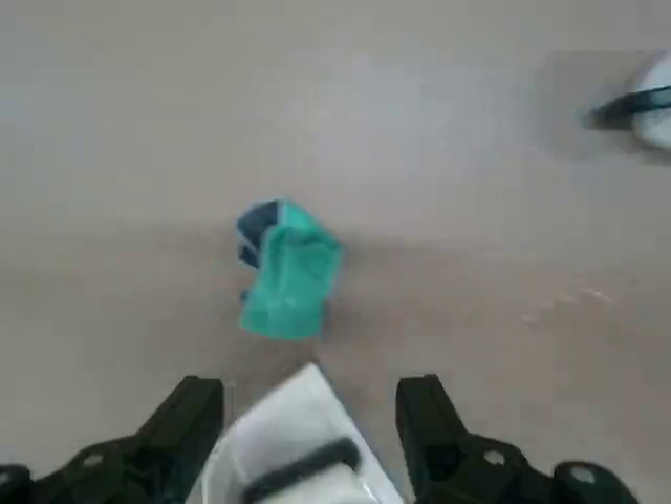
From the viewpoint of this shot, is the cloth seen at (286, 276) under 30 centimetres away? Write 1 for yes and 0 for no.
0

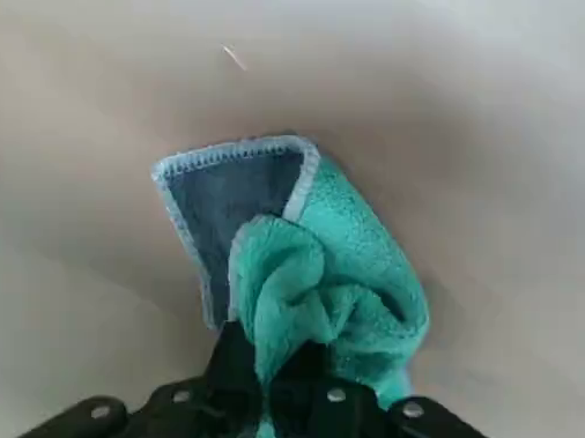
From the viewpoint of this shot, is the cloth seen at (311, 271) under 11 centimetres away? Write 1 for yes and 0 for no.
0

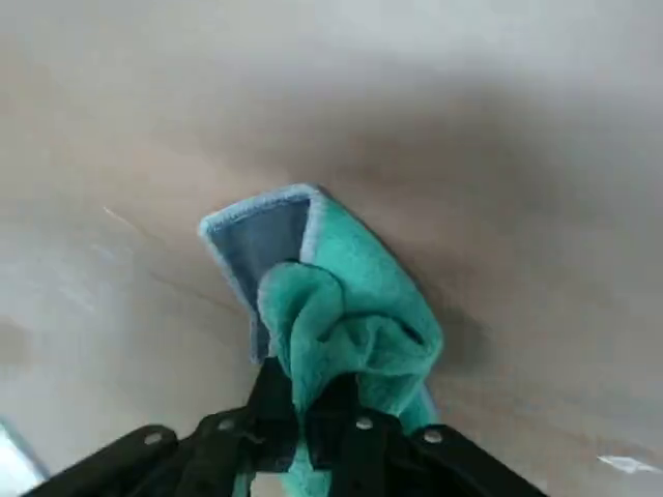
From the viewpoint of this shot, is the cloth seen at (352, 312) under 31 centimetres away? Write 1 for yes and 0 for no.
1

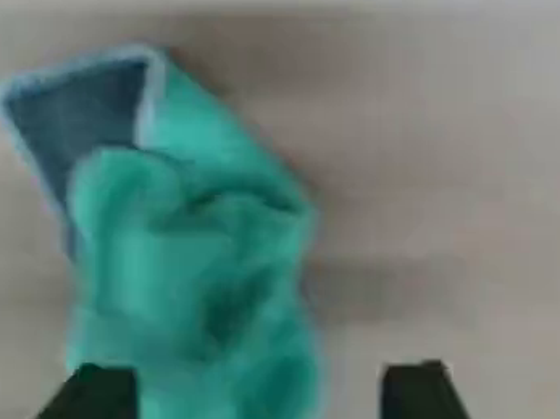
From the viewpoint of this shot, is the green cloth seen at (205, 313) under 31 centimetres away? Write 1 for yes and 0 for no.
1

